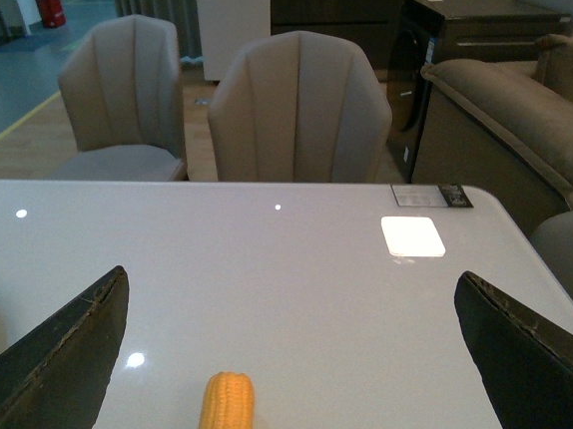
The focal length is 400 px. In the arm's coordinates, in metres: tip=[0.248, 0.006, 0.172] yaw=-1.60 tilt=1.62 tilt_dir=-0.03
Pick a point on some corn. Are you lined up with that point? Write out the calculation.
Corn: at (227, 402)
Spot straight below the gripper: below the image
Error right in the image ≈ -0.045 m
Error up in the image ≈ 0.151 m
Image right, in the arm's axes = (cos(yaw), sin(yaw)) = (cos(-1.60), sin(-1.60)) = (-0.029, -1.000)
Image up, in the arm's axes = (-sin(yaw), cos(yaw)) = (1.000, -0.029)
Move = error right * image right + error up * image up = -0.045 * (-0.029, -1.000) + 0.151 * (1.000, -0.029) = (0.152, 0.041) m
Goal = tip + move = (0.248, 0.006) + (0.152, 0.041) = (0.400, 0.047) m
Length of the move = sqrt(0.152^2 + 0.041^2) = 0.157 m
Lined up (within 0.02 m)? 0.157 >= 0.02, so no
